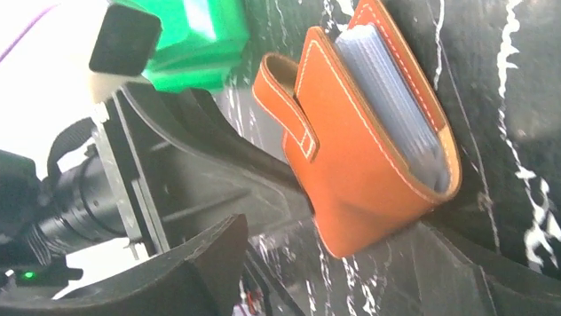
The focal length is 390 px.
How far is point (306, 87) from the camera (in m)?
0.153
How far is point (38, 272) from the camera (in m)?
0.259
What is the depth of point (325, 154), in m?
0.161
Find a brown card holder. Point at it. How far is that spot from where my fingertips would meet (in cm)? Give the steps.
Where the fingertips would meet: at (313, 218), depth ≈ 14.9 cm
Brown card holder: at (365, 191), depth ≈ 14.4 cm
Ahead = object depth - fingertip depth = 14.4 - 14.9 = -0.5 cm
Right of the fingertips ≈ 2.0 cm
Down from the fingertips ≈ -1.1 cm
Straight-line distance = √(ahead² + right² + down²) = √((-0.5)² + 2.0² + (-1.1)²) = 2.3 cm
